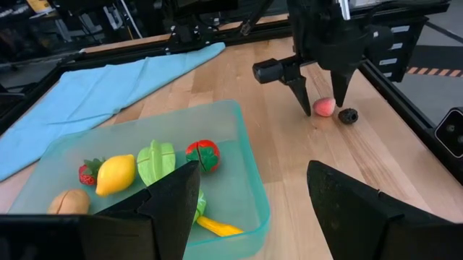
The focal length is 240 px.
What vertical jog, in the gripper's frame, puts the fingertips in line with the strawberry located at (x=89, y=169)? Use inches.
The gripper should go 3.8 inches down.

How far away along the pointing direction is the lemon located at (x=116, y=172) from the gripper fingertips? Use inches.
I'd say 6.2 inches.

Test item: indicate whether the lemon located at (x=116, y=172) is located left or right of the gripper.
Confirmed: left.

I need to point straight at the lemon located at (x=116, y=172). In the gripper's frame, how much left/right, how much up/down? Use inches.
The gripper should go 6.1 inches left and 3.5 inches down.

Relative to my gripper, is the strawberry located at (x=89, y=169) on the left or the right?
My answer: left.

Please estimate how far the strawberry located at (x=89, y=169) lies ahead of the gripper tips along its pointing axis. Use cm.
17.6 centimetres from the fingertips.

